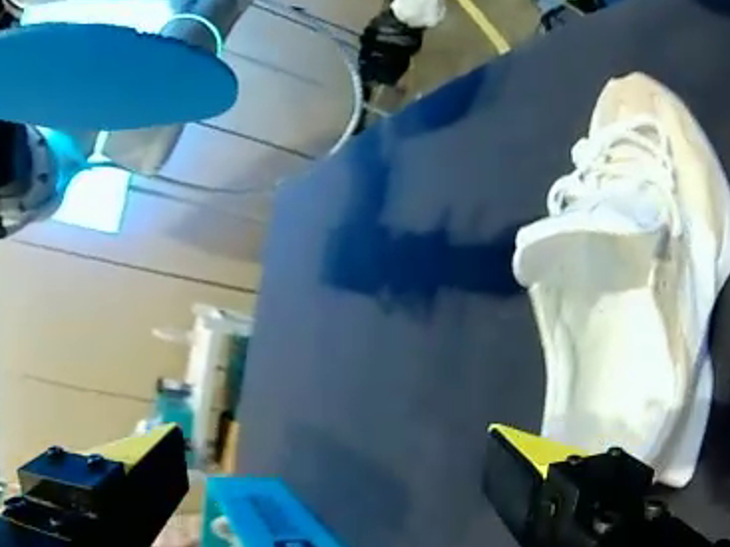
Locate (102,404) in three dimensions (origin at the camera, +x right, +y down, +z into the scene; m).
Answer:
(-1.501, 0.765, 2.001)

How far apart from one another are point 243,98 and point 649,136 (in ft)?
7.204

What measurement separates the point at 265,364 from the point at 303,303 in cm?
20.6

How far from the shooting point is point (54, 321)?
1.804 metres

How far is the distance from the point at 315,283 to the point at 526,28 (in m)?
1.434

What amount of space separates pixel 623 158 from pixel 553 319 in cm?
10.4

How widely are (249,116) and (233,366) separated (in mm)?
1322

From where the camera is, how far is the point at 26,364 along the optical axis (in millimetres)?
1754

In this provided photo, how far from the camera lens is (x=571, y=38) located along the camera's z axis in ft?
1.137

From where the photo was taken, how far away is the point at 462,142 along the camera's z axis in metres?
0.478

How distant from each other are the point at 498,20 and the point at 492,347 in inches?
69.51

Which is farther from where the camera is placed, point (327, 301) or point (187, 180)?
point (187, 180)

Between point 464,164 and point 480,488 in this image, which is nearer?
point 480,488

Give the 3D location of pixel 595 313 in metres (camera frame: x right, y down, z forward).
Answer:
(0.150, 0.026, 0.243)

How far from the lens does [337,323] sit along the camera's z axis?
0.648 m

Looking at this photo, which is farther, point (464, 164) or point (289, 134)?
point (289, 134)

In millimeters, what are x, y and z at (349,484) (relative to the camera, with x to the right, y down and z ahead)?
(-18, 288, 524)

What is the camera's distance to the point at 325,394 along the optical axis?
633 mm

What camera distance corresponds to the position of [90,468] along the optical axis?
6.3 centimetres

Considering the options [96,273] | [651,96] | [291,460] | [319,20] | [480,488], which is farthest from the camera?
[319,20]

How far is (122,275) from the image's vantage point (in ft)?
6.387

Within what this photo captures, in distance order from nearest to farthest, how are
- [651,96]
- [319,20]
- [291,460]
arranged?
[651,96]
[291,460]
[319,20]

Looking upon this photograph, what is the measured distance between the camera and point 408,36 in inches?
81.23
